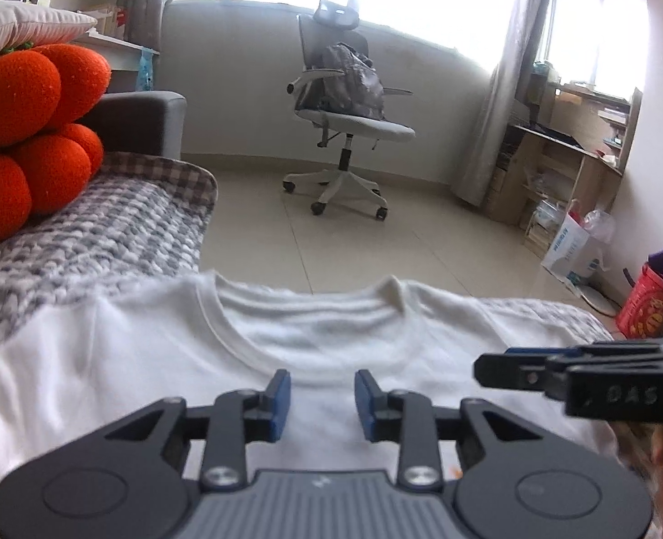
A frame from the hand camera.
(1) How far is it from the office chair at pixel [370, 127] over to the white T-shirt at pixel [152, 363]?
Options: 5.85 m | 3.65 m | 1.43 m | 2.28 m
Solution: 1.43 m
(2) How far is it from point [205, 27] over to point [495, 101]?
Options: 1.88 m | 0.40 m | 0.86 m
Solution: 1.88 m
(3) How far is it from point [140, 403] over to point [337, 362]?
Options: 0.20 m | 0.06 m | 0.11 m
Solution: 0.11 m
(4) How far is it from point [268, 233] over to point [262, 372]?
Options: 1.77 m | 1.16 m | 0.76 m | 0.50 m
Solution: 1.16 m
(5) Give me the depth of the office chair at pixel [370, 127].
Options: 1.39 m | 5.05 m | 2.65 m
Solution: 1.39 m
(6) For the white T-shirt at pixel [152, 363] and point [205, 27], which is farther from the camera?
Options: point [205, 27] | the white T-shirt at pixel [152, 363]
Solution: point [205, 27]
